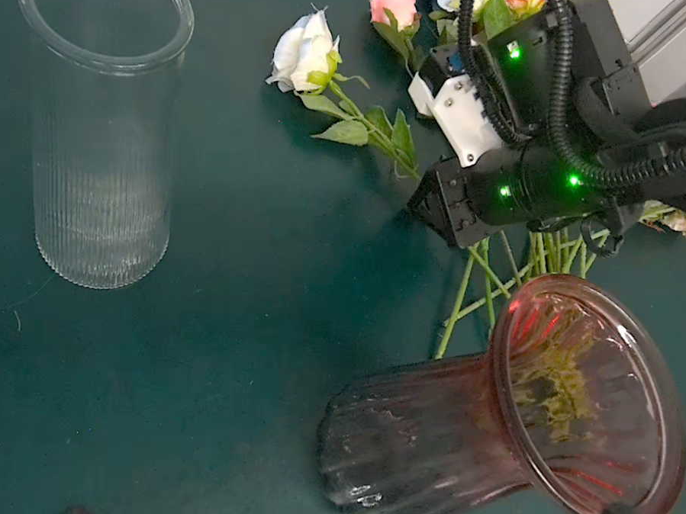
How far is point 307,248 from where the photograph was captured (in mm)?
434

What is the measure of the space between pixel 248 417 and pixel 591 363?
225 millimetres

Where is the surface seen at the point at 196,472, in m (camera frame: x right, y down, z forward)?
(-0.095, 0.130, 0.334)

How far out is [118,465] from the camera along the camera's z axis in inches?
12.53

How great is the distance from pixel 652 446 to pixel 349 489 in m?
0.18

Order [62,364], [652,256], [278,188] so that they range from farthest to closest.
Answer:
[652,256] > [278,188] > [62,364]

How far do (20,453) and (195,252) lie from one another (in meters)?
0.16

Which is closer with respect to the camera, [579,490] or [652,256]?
[579,490]

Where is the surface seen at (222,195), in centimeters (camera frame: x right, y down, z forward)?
(-9.9, -4.8, 42.2)

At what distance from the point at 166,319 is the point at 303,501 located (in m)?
0.15

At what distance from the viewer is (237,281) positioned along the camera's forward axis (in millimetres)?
397

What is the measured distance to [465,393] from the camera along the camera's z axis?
0.797 feet

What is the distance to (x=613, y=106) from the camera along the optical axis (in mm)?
285

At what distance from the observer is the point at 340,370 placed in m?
0.40

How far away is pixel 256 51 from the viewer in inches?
19.65

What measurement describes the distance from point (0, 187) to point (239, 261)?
0.558 feet

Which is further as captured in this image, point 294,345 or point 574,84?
point 294,345

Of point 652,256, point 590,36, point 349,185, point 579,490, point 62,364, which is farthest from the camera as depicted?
point 652,256

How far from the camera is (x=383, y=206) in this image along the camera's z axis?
48.7 cm

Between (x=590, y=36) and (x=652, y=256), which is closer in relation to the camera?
(x=590, y=36)

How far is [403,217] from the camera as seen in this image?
0.49m

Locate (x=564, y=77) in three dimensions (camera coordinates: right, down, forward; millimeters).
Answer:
(122, -93, 283)

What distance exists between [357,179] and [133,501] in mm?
305
